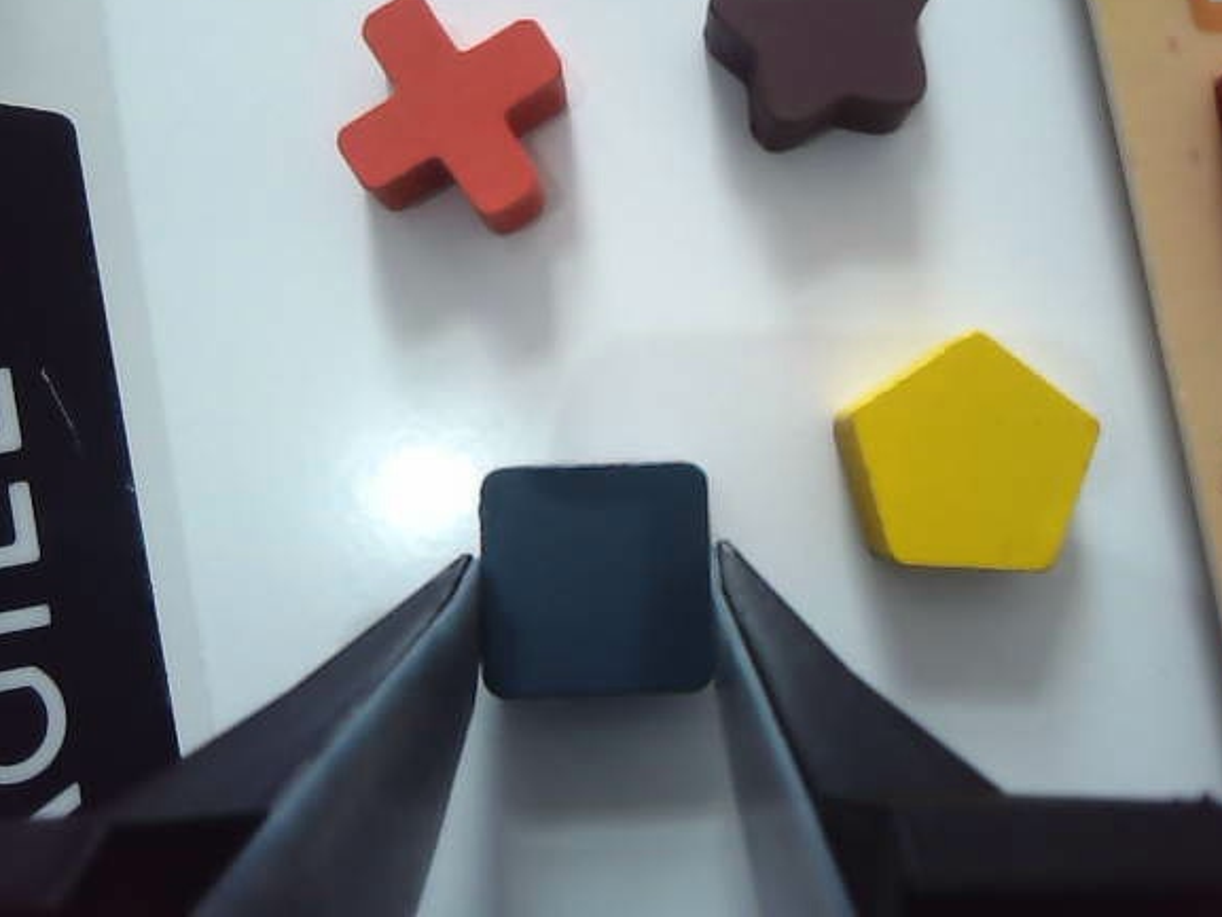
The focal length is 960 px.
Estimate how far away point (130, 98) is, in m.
0.151
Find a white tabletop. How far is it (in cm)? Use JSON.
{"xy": [661, 346], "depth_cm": 14.9}
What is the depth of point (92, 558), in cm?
18.8
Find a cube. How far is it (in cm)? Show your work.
Location: (596, 577)
Edge pixels: (594, 467), (599, 695)
Size in pixels = √((599 - 594)² + (695 - 467)²) = 228 px
True size ≈ 3.1 cm
Depth = focal length × true size / size in pixels = 960 × 3.1 / 228 = 13.1 cm
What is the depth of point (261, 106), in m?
0.151
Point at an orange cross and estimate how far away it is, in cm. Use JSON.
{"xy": [454, 111], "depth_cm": 13.7}
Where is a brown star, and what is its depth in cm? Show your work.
Location: (820, 26)
Edge pixels: (708, 16), (919, 40)
Size in pixels = √((919 - 708)² + (40 - 16)²) = 212 px
True size ≈ 3.0 cm
Depth = focal length × true size / size in pixels = 960 × 3.0 / 212 = 13.6 cm
